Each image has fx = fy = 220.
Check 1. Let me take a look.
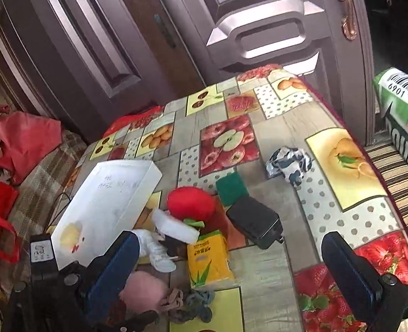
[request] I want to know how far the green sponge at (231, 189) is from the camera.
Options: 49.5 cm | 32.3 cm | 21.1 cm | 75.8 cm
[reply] 32.3 cm
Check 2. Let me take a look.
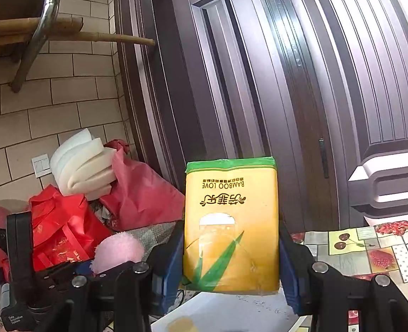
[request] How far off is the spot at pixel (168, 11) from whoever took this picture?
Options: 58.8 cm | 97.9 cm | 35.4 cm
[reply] 97.9 cm
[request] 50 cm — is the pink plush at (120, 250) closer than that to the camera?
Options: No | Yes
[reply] Yes
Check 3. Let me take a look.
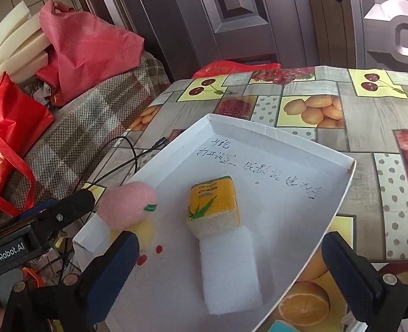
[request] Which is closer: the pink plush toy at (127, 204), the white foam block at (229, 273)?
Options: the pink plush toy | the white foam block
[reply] the white foam block
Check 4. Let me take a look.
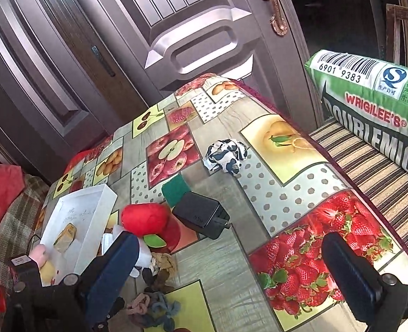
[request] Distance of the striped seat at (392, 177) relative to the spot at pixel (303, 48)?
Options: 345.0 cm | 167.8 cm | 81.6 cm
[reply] 81.6 cm
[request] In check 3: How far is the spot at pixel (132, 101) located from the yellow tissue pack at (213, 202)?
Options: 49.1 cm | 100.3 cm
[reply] 49.1 cm
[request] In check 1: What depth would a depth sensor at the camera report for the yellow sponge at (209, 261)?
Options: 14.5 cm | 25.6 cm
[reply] 25.6 cm
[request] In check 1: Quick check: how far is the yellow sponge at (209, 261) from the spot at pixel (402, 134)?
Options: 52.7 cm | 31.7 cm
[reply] 52.7 cm
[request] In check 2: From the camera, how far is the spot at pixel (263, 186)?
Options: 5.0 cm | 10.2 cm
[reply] 10.2 cm
